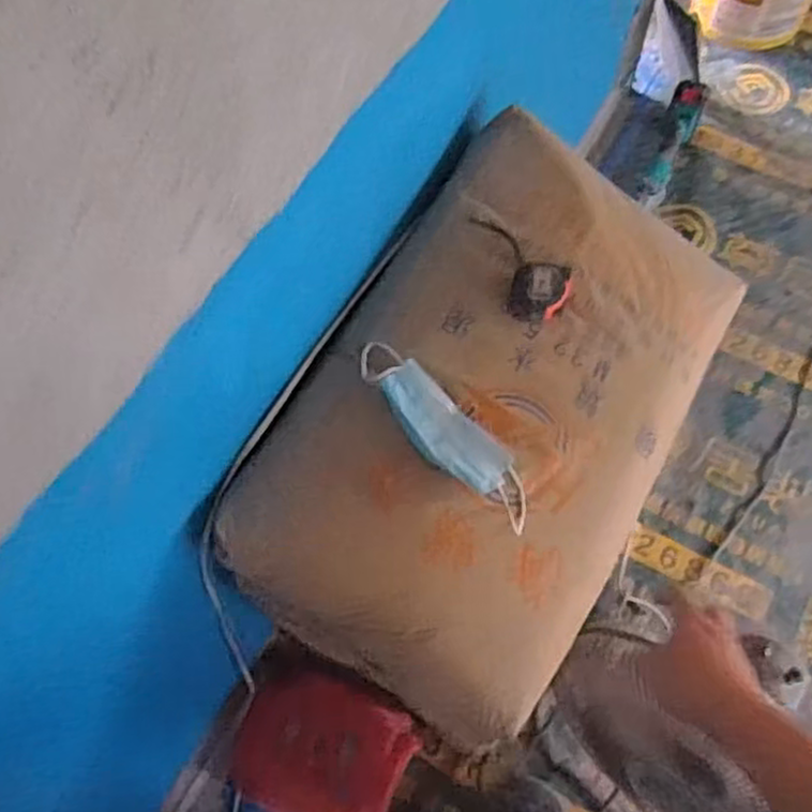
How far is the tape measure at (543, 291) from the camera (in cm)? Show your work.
Edges: (508, 292), (570, 292)
Physical size ≈ 7.0 cm
Size in the image = 570 - 508 = 62 px
Focal length ≈ 790 px
Depth = focal length · physical size / size in the image = 790 · 7.0 / 62 = 89.2 cm
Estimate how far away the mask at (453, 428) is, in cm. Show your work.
Edges: (361, 352), (525, 511)
Physical size ≈ 24.6 cm
Size in the image = √((525 - 361)² + (511 - 352)²) = 228 px
Depth = focal length · physical size / size in the image = 790 · 24.6 / 228 = 85.2 cm
